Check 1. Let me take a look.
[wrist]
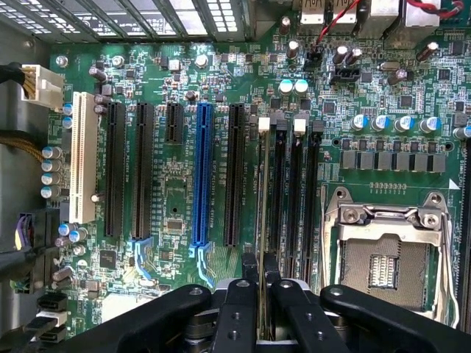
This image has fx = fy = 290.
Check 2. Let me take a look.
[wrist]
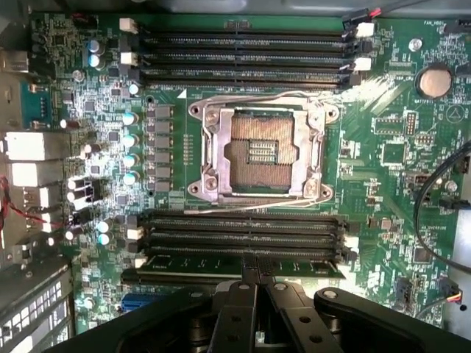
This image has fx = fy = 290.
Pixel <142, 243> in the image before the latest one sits 18.6 centimetres from the camera.
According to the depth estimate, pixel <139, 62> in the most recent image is 18.6 centimetres from the camera.
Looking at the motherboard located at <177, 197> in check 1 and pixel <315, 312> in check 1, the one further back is the motherboard located at <177, 197> in check 1.
